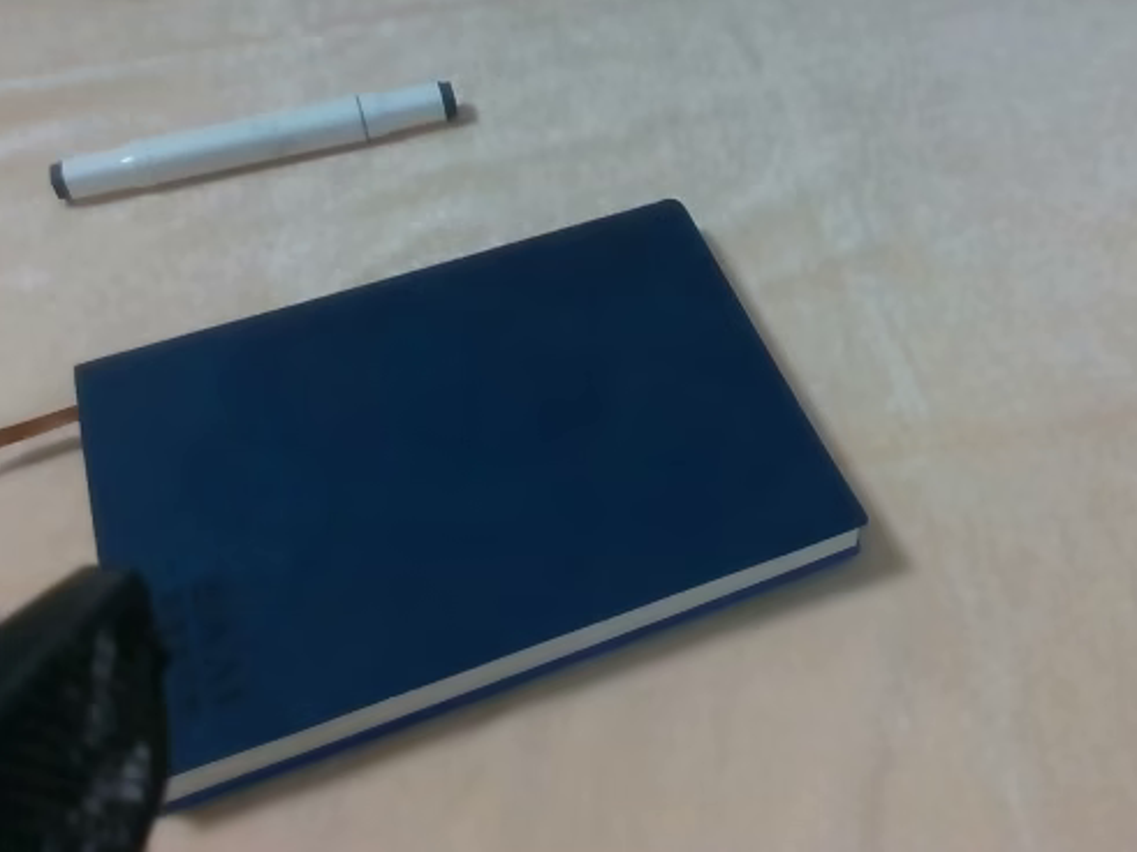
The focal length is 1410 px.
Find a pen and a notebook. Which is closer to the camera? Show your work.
Pen: pixel (258, 140), depth ≈ 52.4 cm
Notebook: pixel (461, 482), depth ≈ 41.7 cm
Comparison: 41.7 < 52.4
Closer: notebook
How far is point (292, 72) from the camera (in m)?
0.57
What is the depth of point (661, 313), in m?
0.46
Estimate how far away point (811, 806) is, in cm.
37.0
